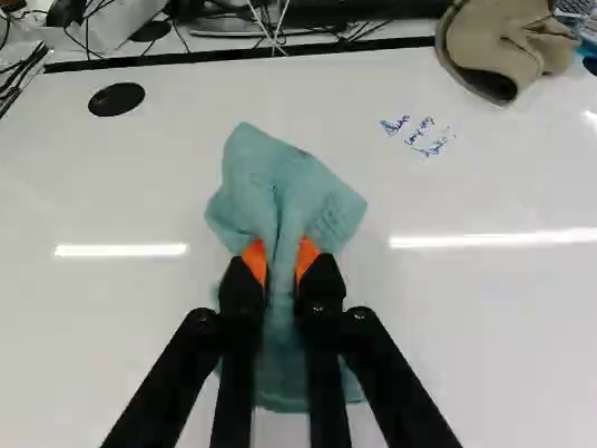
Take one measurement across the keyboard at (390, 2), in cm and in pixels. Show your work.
Physical size ≈ 31.5 cm
Edges: (290, 6), (454, 0)
Size in the image = √((454 − 290)² + (6 − 0)²) = 164 px
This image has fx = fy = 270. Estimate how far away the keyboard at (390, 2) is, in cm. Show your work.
Distance from the camera = focal length × physical size / size in the image = 270 × 31.5 / 164 = 51.9 cm
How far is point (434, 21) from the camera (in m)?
0.517
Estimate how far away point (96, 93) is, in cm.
44.0
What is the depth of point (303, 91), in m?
0.418
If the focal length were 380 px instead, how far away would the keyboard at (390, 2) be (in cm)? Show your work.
Distance from the camera = focal length × physical size / size in the image = 380 × 31.5 / 164 = 73.0 cm
